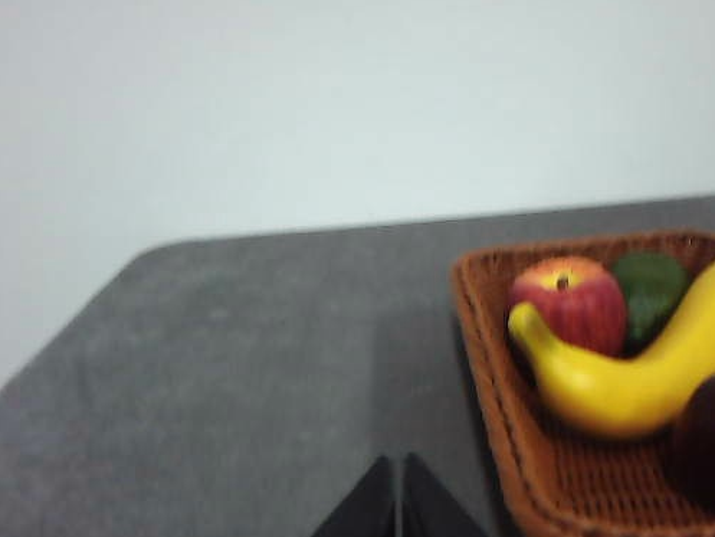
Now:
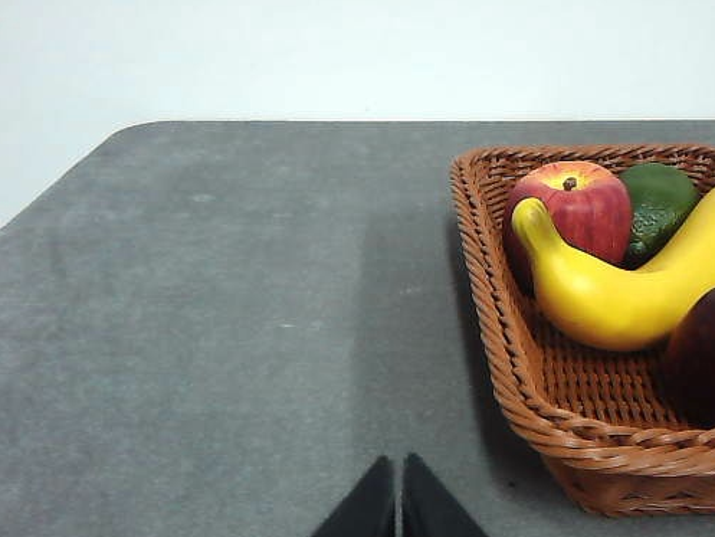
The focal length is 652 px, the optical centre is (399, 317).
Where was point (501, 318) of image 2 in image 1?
[506, 422]
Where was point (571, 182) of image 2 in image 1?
[564, 280]
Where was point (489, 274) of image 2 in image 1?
[493, 377]
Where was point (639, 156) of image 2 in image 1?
[629, 245]
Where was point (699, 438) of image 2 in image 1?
[706, 533]
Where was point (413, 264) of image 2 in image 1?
[423, 363]
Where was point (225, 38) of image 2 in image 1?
[234, 162]
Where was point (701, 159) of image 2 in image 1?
[689, 243]
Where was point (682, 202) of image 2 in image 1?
[674, 288]
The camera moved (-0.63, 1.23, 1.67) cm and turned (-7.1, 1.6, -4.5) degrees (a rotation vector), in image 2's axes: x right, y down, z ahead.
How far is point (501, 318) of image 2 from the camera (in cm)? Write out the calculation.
Match in image 1: (506, 422)
Lens distortion: small
Without the rotation = (506, 422) rotated by (7.1, -1.6, 4.5) degrees = (481, 347)
Shift in y = 347 - 318 = 29 px
Pixels from centre = 347 - 317 = 30 px
Depth = (focal length × move down - pixels from centre × move ahead) / shift = (652 × 1.23 - 30 × 1.67) / 29 = (801.96 - 50.1) / 29 = 751.86 / 29 = 25.9 cm
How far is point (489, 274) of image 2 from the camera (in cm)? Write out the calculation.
Match in image 1: (493, 377)
Lens distortion: small
Without the rotation = (493, 377) rotated by (7.1, -1.6, 4.5) degrees = (472, 302)
Shift in y = 302 - 274 = 28 px
Pixels from centre = 302 - 317 = -15 px
Depth = (focal length × move down - pixels from centre × move ahead) / shift = (652 × 1.23 - (-15) × 1.67) / 28 = (801.96 - (-25.05)) / 28 = 827.01 / 28 = 29.5 cm
